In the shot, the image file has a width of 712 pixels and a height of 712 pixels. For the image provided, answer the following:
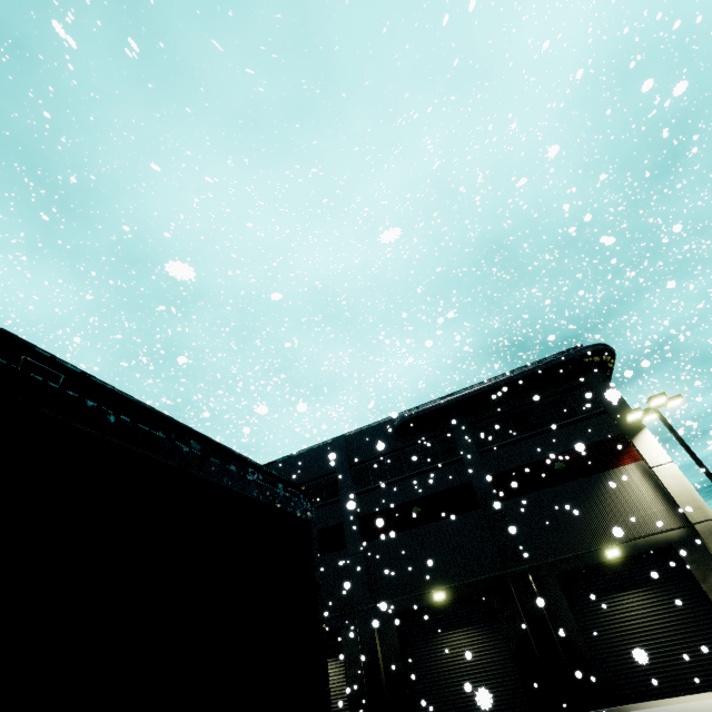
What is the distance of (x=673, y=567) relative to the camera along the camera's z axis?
15.0m

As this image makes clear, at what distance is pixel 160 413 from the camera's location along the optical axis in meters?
1.69

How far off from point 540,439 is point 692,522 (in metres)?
6.59

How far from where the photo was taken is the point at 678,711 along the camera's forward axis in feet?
37.0

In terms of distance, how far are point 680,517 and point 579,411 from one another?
6073 millimetres

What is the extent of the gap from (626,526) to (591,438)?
4219mm

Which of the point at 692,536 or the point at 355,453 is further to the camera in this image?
the point at 355,453

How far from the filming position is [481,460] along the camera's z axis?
20141mm

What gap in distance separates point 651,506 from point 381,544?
1319cm

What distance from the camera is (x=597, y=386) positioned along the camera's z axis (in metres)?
19.7

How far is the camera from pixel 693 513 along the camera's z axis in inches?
602

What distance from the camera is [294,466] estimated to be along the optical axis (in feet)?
83.5

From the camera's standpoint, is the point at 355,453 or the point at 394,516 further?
the point at 355,453

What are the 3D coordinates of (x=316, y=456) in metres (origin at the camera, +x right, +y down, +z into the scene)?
(-2.79, 7.10, 25.11)

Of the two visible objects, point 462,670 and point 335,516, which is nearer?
point 462,670

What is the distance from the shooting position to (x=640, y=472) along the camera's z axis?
669 inches

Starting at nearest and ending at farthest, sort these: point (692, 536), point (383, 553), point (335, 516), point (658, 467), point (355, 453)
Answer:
1. point (692, 536)
2. point (658, 467)
3. point (383, 553)
4. point (335, 516)
5. point (355, 453)

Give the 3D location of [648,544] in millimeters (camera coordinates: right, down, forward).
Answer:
(12728, 8218, 15516)

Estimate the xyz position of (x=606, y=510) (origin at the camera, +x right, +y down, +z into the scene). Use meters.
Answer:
(11.80, 7.25, 16.75)

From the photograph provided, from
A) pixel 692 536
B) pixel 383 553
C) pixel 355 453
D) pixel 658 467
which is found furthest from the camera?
pixel 355 453

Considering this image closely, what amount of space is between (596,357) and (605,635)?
12927mm

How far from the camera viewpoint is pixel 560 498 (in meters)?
17.8

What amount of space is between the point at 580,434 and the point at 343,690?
17.6m
